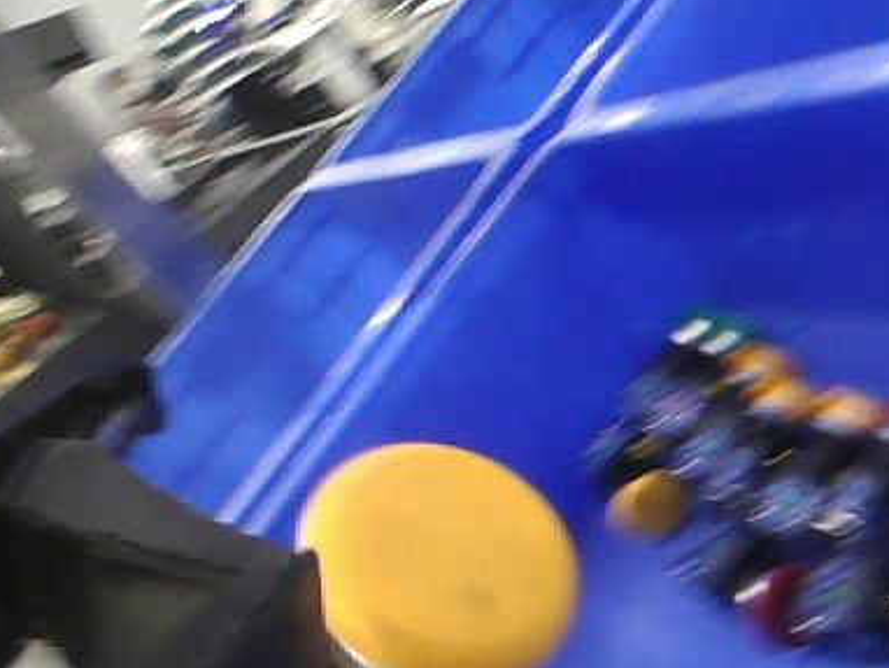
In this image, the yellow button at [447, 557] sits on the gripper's left.
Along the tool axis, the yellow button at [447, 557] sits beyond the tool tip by 3 centimetres.
